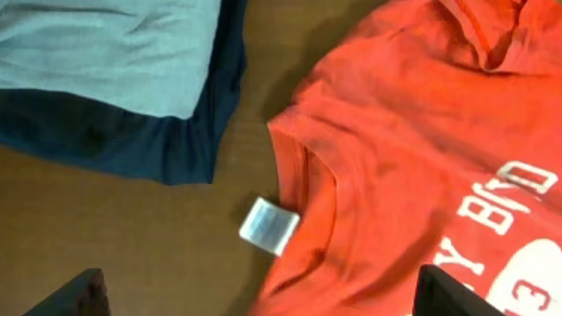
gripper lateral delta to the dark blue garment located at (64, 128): 0.15 m left
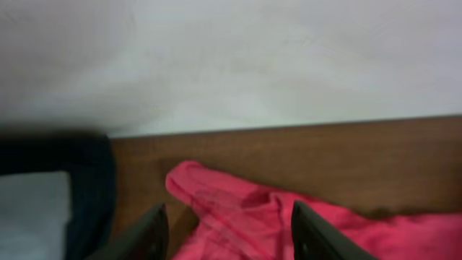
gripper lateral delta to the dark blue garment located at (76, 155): 0.16 m left
